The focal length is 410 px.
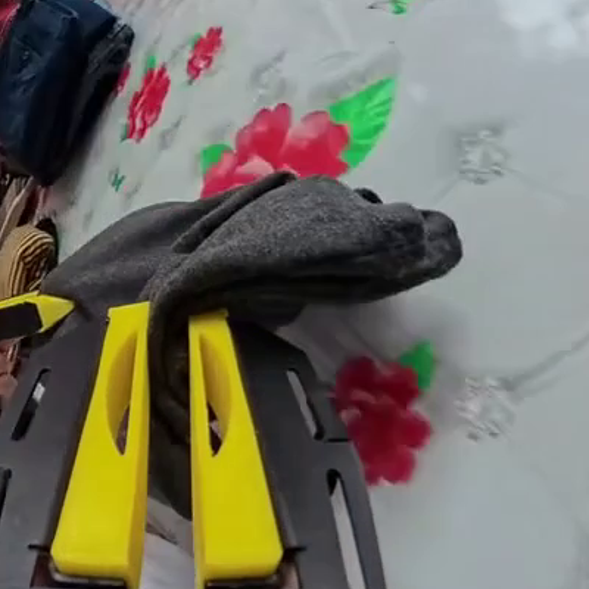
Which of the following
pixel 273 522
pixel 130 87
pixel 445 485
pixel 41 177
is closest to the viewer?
pixel 273 522

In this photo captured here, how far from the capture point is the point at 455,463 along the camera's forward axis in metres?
0.21

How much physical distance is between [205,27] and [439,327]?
487 mm

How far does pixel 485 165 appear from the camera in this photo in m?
0.23

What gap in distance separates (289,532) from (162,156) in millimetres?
531

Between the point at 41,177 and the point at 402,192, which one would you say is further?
the point at 41,177

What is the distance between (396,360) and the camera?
0.25 m

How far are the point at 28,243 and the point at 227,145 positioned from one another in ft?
1.93

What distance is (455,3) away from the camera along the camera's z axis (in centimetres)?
24.8

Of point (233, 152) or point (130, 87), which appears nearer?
point (233, 152)

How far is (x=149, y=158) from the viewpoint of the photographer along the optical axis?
544 millimetres

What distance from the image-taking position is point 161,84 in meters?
0.56

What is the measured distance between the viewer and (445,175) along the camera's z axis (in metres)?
0.25

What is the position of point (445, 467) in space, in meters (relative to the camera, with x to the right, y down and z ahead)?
(0.088, 0.090, 0.216)

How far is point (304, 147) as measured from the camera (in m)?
0.34

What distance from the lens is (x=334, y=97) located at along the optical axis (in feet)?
1.04

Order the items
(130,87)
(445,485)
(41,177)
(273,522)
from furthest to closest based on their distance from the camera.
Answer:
1. (41,177)
2. (130,87)
3. (445,485)
4. (273,522)

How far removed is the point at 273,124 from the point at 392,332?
0.722 feet

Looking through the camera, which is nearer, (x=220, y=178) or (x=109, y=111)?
(x=220, y=178)

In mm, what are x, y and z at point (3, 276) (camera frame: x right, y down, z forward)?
(-625, -50, 746)

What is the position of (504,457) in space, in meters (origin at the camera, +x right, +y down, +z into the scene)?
(0.113, 0.078, 0.197)

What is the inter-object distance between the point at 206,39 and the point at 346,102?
0.29m

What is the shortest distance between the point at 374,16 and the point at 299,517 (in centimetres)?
35.1
